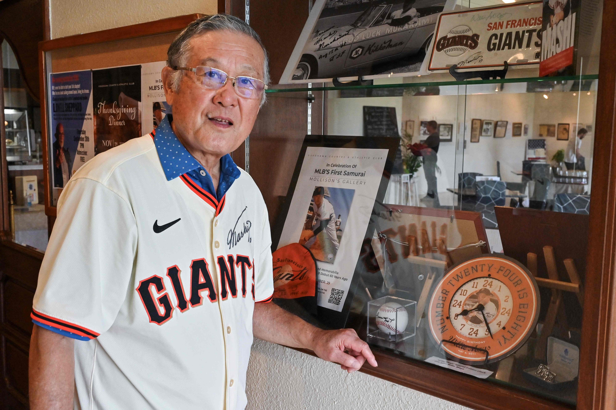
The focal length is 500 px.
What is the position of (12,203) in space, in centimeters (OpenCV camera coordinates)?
(-150, -1, 255)

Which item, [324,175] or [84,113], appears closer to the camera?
[324,175]

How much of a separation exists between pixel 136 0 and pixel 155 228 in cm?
112

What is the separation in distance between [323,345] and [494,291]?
0.38m

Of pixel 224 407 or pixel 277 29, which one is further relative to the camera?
pixel 277 29

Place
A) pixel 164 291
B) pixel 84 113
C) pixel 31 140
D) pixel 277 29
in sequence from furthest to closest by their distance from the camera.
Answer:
1. pixel 31 140
2. pixel 84 113
3. pixel 277 29
4. pixel 164 291

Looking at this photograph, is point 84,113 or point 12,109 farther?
point 12,109

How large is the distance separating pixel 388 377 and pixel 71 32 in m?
1.83

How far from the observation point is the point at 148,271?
95 centimetres

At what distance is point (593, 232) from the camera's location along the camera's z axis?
731mm

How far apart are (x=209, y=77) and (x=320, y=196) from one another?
1.48ft

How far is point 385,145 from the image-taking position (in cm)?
125

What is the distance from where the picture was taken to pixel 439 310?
3.45 feet

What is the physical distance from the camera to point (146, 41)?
1.57m

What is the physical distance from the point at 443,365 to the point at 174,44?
86 cm

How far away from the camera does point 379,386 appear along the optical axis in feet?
3.79

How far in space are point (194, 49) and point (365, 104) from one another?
18.5 inches

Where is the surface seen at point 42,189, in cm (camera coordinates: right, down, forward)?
(-126, -8, 237)

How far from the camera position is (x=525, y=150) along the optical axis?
105 cm

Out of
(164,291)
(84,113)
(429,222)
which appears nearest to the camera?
(164,291)

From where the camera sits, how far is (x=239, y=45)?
1023 millimetres

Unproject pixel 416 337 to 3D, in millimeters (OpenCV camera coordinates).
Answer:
(233, 285, 1074)

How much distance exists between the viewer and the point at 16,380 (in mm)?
2607
